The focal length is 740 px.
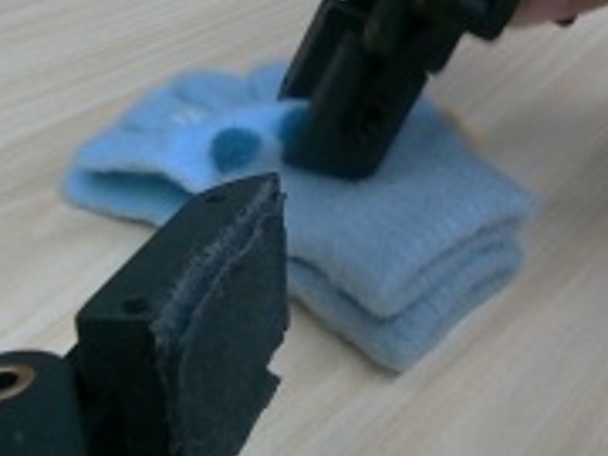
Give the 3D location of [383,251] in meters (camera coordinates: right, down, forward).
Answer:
(0.019, 0.006, 0.176)

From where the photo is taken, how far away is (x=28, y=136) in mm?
260

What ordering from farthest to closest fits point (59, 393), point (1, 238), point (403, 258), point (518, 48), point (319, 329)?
point (518, 48) → point (1, 238) → point (319, 329) → point (403, 258) → point (59, 393)

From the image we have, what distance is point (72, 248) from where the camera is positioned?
0.225m

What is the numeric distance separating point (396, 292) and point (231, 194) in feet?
0.280

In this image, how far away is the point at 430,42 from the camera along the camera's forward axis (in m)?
0.159

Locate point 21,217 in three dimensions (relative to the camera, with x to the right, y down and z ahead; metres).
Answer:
(-0.078, -0.004, 0.234)

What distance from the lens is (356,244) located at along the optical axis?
179mm

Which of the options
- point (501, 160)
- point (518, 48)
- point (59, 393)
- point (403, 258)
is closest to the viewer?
point (59, 393)

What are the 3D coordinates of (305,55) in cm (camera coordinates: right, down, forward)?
(0.1, -4.6, 20.0)

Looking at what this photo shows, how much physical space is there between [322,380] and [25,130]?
13.8 cm

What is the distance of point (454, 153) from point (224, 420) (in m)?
0.129

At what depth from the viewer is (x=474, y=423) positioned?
180mm

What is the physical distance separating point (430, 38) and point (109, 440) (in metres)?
0.114

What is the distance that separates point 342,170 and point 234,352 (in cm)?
10.9

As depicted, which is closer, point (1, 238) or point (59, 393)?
point (59, 393)

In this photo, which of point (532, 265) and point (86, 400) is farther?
point (532, 265)

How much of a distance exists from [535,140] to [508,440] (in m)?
0.123

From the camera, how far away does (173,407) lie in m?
0.074

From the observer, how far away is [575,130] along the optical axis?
0.262m

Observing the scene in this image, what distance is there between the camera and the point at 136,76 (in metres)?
0.285

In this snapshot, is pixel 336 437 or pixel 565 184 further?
pixel 565 184

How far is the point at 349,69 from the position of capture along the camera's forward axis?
176 mm
